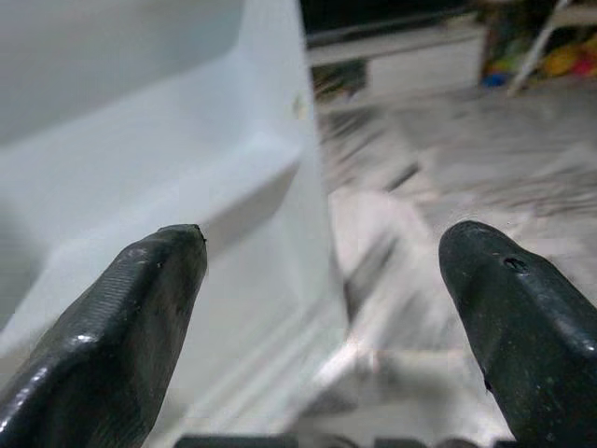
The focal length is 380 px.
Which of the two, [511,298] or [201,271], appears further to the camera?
[201,271]

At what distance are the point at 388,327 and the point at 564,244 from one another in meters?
0.55

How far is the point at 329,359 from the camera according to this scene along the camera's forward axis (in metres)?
0.86

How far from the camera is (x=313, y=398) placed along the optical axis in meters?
0.82

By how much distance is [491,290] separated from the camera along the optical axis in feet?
0.26

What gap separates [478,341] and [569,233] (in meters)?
1.19

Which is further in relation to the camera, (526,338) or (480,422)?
(480,422)

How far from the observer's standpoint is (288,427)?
0.79 meters

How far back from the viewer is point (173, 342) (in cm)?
8.1

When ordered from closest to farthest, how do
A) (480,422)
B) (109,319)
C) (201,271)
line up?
(109,319), (201,271), (480,422)

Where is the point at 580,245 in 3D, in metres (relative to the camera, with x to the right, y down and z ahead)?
(0.743, 0.060, 1.016)

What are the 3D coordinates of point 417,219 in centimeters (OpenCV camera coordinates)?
(36.1, -0.8, 119.8)

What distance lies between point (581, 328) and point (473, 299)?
2.7cm

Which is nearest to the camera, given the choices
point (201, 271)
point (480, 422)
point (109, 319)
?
point (109, 319)

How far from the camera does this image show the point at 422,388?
812mm

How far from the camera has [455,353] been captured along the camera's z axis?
855 millimetres

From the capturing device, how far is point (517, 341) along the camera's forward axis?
7.0cm

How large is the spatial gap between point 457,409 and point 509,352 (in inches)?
32.77

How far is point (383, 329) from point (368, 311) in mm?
62

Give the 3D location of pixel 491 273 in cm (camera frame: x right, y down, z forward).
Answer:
(4.0, 1.1, 8.0)

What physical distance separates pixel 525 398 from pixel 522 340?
11 millimetres

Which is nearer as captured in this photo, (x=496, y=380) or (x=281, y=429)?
(x=496, y=380)

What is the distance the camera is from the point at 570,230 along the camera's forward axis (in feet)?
3.48
